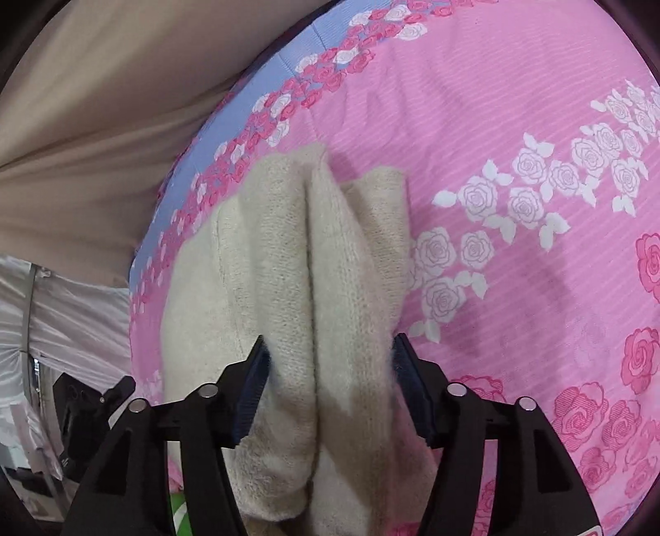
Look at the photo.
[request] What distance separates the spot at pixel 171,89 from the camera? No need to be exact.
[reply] 13 inches
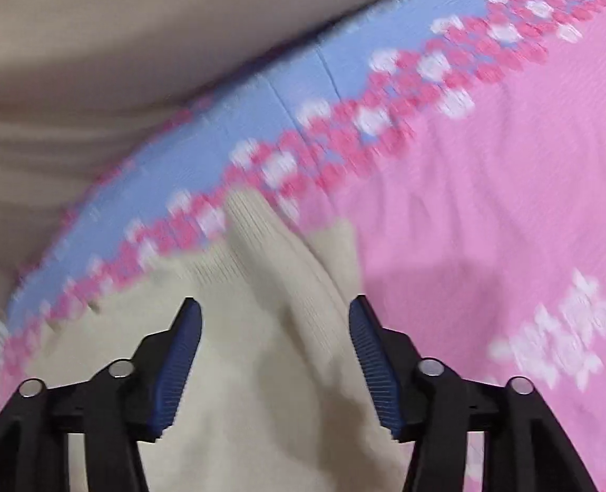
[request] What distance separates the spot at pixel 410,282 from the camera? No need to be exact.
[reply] 8 inches
